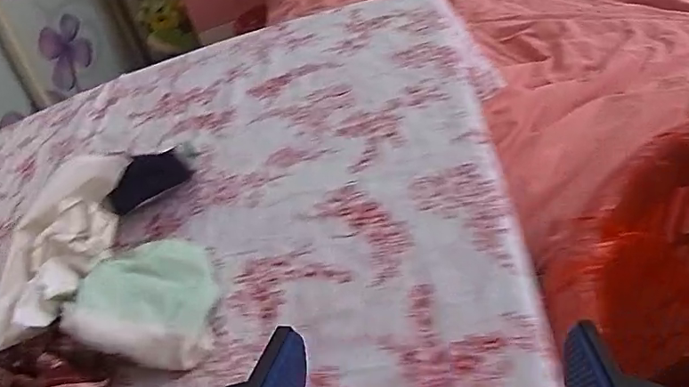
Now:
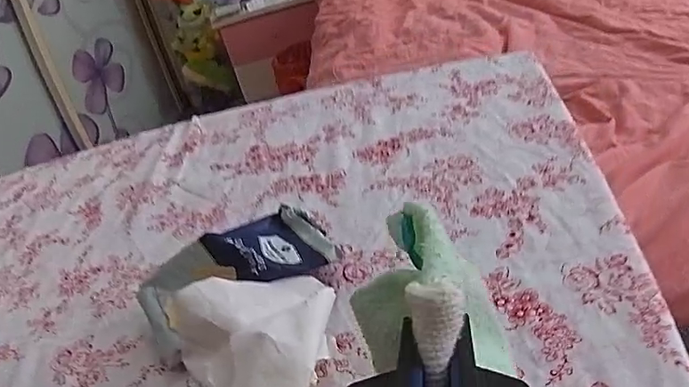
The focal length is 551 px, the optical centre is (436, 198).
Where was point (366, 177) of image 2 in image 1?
[253, 110]
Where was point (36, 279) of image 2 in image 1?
out of view
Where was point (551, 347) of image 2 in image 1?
[382, 251]
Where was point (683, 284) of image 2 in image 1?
hidden
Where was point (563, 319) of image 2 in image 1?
[400, 225]
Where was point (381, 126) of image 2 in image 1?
[276, 65]
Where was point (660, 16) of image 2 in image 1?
out of view
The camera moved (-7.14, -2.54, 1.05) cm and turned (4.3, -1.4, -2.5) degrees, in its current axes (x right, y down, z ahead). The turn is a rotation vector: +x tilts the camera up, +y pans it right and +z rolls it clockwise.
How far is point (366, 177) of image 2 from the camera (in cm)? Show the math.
Match in image 1: (253, 110)
Lens distortion: too large to triangulate
Depth ~ 36.9 cm
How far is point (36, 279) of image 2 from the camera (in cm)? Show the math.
Match in image 1: out of view, so can't triangulate
Depth ~ 34.4 cm
